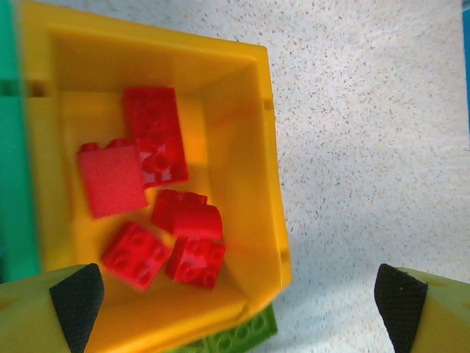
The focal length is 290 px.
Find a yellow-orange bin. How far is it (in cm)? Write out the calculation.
Position in the image: (82, 58)
Edge pixels: (35, 182), (276, 157)
Apparent size = √((276 - 35)² + (182 - 157)²) = 242 px
True size ≈ 11.6 cm
Depth = focal length · true size / apparent size = 290 · 11.6 / 242 = 13.9 cm
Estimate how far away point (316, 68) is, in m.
0.295
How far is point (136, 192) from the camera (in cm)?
16.9
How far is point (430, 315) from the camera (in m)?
0.069
